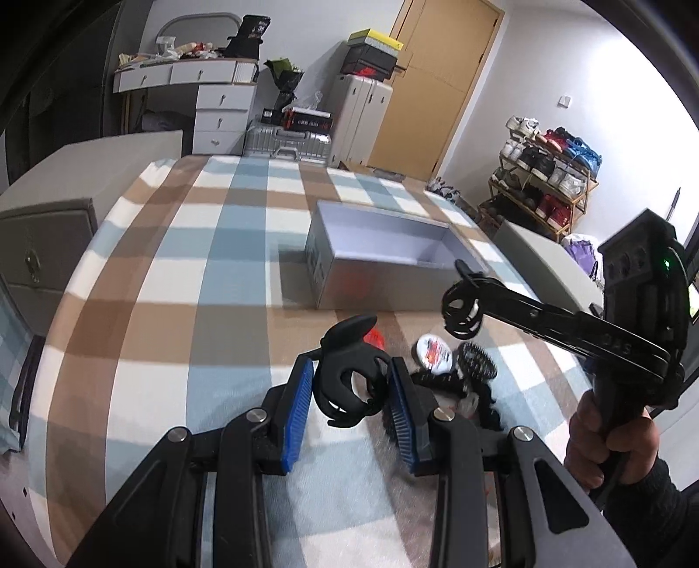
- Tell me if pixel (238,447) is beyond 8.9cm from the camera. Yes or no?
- No.
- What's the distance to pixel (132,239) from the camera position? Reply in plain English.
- The camera is 23.5cm from pixel (132,239).
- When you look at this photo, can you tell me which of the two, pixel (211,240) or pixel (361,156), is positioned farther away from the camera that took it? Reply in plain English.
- Pixel (361,156) is deeper.
